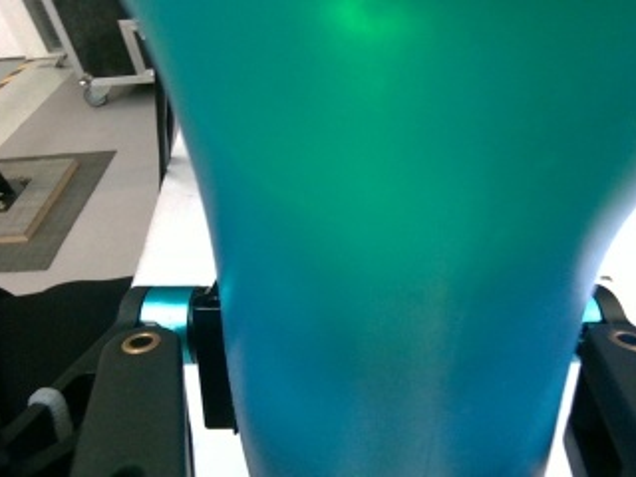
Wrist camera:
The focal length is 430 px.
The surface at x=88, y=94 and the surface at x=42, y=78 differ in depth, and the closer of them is the surface at x=88, y=94.
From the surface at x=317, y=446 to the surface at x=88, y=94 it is 88.6 in.
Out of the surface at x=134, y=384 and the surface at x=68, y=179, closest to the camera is the surface at x=134, y=384.
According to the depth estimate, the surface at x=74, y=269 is 47.0 in from the camera.
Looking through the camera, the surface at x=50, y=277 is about 46.3 in away.
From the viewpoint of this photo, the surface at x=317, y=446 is 2.7 in away.
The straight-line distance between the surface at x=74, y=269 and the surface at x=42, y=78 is 63.5 in.
